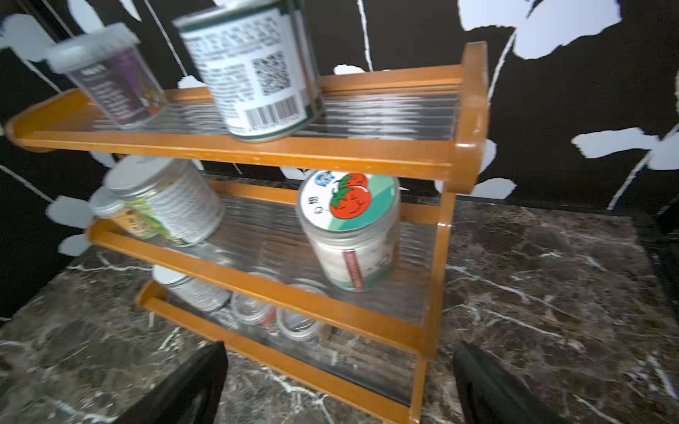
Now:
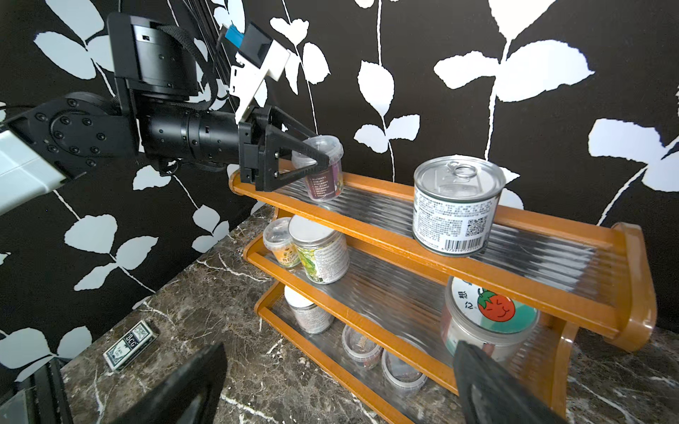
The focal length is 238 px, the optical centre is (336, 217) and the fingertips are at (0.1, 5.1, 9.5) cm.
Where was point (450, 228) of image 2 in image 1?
[236, 84]
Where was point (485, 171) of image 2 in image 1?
out of view
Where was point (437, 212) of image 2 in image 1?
[207, 60]
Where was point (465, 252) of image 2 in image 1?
[282, 127]
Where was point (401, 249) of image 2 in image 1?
[207, 150]
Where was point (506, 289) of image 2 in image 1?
[325, 157]
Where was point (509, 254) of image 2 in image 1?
[352, 123]
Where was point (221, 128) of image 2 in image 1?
out of view
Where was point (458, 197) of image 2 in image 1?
[211, 14]
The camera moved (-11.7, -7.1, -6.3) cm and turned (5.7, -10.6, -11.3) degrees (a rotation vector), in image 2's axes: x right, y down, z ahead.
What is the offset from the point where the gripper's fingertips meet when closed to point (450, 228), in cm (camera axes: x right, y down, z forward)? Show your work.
In image 1: (236, 84)
Lens distortion: small
Corrected for the turn = (236, 84) rotated by (-5.7, 10.6, 11.3) degrees = (310, 108)
Parallax in x = 310 - 450 = -140 px
Pixels from centre = 310 - 336 = -26 px
Depth = (focal length · move right - pixels from centre · move ahead) / parallax = (238 · (-11.7) - (-26) · (-6.3)) / (-140) = (-2784.6 - 163.8) / (-140) = -2948.4 / (-140) = 21.1 cm
Right of the camera ≈ 10.1 cm
Down from the camera ≈ 0.8 cm
Offset = (right, down, depth) - fingertips = (10.1, 0.8, 21.1) - (0.1, 5.1, 9.5) = (10.0, -4.3, 11.6) cm
Between the fingers? no
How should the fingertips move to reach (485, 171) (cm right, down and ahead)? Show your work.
In image 1: out of view, so can't triangulate
Depth by eye ≈ 21.7 cm
Right of the camera ≈ 13.6 cm
Down from the camera ≈ -4.0 cm
Offset = (right, down, depth) - fingertips = (13.6, -4.0, 21.7) - (0.1, 5.1, 9.5) = (13.5, -9.1, 12.2) cm
Between the fingers? no
